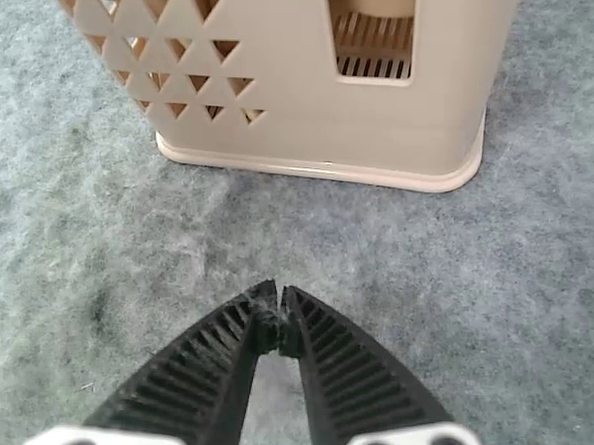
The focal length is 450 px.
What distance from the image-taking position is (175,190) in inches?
7.83

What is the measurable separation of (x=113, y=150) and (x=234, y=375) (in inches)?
6.07

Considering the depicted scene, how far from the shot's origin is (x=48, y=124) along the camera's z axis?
0.236m

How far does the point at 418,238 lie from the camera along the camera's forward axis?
0.548ft

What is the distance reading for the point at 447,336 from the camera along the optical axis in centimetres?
15.0

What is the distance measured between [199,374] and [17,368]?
0.124 metres

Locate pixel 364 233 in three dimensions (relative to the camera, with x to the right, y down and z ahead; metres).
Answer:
(0.026, 0.004, 0.172)

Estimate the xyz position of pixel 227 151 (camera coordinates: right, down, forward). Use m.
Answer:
(-0.030, -0.030, 0.193)

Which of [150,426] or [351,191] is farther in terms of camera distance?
[351,191]

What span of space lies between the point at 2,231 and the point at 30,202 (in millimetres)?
17

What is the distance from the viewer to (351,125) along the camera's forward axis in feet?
0.518

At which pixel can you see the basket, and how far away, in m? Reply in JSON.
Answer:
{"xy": [281, 101], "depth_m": 0.155}

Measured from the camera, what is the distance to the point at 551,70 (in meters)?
0.188

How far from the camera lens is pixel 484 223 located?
16.5cm

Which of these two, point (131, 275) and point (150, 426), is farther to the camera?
point (131, 275)

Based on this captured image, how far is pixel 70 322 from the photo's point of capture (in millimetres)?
182

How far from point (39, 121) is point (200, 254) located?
0.128m

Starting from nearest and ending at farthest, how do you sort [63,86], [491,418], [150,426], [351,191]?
[150,426] → [491,418] → [351,191] → [63,86]
